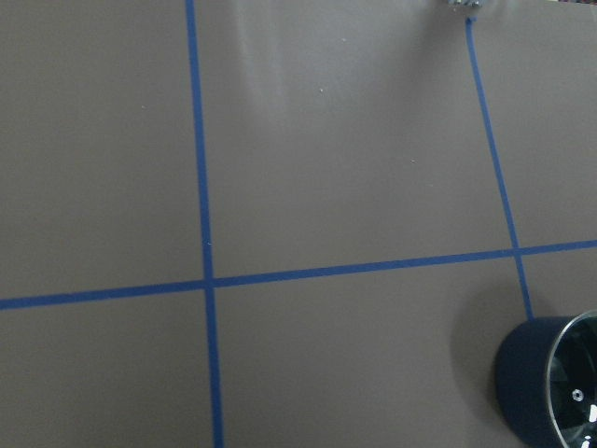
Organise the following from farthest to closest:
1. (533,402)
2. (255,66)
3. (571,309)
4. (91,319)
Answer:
1. (571,309)
2. (255,66)
3. (533,402)
4. (91,319)

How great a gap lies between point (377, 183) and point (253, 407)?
0.295 m

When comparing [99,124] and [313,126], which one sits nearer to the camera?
[99,124]

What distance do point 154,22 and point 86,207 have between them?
0.231m

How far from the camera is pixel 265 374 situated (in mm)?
454

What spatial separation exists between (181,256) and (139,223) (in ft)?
0.180

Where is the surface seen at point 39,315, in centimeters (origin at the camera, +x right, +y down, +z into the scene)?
(-24.5, 8.5, 41.0)

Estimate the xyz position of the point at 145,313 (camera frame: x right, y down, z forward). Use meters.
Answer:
(-0.154, 0.088, 0.435)

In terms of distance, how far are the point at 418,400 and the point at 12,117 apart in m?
0.532

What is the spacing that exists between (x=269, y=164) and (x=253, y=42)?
0.158 meters

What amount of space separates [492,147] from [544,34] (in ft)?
0.775

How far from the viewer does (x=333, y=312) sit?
0.489m

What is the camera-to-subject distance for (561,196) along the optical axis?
61.5 centimetres

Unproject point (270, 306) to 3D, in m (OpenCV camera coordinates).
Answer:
(-0.031, 0.088, 0.470)

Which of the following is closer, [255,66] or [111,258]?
[111,258]

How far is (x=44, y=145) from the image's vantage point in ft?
1.450

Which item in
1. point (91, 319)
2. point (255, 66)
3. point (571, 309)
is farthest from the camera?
point (571, 309)

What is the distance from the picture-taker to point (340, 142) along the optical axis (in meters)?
0.536

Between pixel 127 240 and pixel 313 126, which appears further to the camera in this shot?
pixel 313 126

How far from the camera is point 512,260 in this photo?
0.570 metres

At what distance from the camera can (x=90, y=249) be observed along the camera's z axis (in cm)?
43.3

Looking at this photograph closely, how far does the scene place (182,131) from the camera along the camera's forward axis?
1.589 feet

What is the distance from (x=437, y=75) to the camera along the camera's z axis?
0.598m
